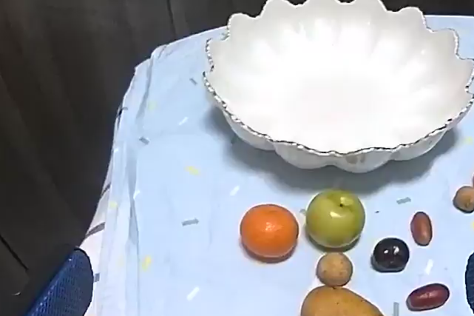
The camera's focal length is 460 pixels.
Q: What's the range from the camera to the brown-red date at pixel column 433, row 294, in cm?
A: Approx. 31.0 cm.
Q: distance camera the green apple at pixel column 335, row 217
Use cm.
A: Approx. 34.2 cm.
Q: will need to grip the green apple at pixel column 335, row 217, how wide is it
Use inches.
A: Approx. 1.8 in.
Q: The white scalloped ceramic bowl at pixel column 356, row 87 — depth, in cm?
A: Approx. 51.8 cm.
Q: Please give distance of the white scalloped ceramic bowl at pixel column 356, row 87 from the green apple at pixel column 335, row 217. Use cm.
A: Approx. 21.3 cm.
